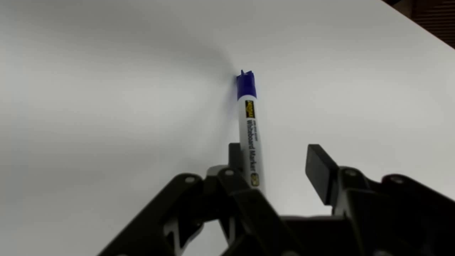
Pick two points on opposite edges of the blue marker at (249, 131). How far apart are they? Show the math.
Actual size: about 1.3 cm
Edge pixels: (239, 133), (258, 131)
Size in pixels = sqrt((258 - 239)^2 + (133 - 131)^2) = 19 px
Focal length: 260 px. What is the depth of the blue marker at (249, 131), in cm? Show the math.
Depth = focal length * actual size / size in pixels = 260 * 1.3 / 19 = 17.8 cm
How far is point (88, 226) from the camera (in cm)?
17.2
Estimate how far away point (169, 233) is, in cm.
9.3
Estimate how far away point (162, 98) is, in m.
0.204
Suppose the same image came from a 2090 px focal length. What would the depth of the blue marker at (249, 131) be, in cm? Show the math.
Depth = focal length * actual size / size in pixels = 2090 * 1.3 / 19 = 143.0 cm
